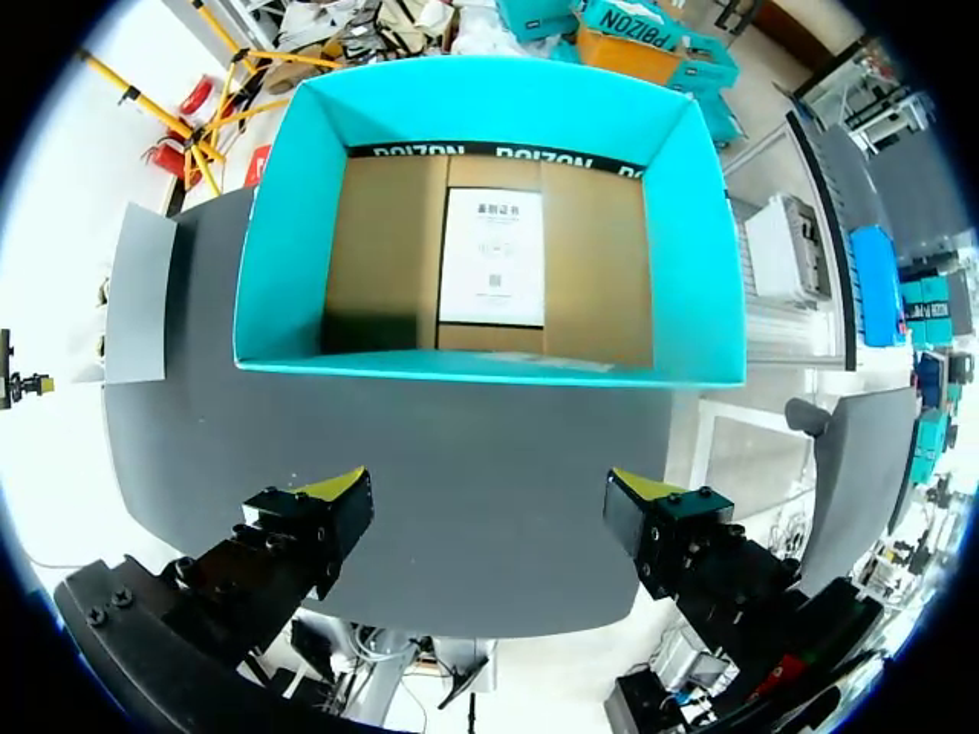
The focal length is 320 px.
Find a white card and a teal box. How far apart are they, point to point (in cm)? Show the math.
White card: pixel (494, 225), depth ~ 34.9 cm
Teal box: pixel (620, 118), depth ~ 25.0 cm
Offset across the image ~ 16.7 cm
Depth offset = 34.9 - 25.0 = 9.9 cm
Total distance = sqrt(offset across the image**2 + depth offset**2) = sqrt(16.7**2 + 9.9**2) = 19.4 cm
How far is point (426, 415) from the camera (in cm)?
34.9
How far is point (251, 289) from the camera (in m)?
0.205
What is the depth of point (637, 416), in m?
0.352
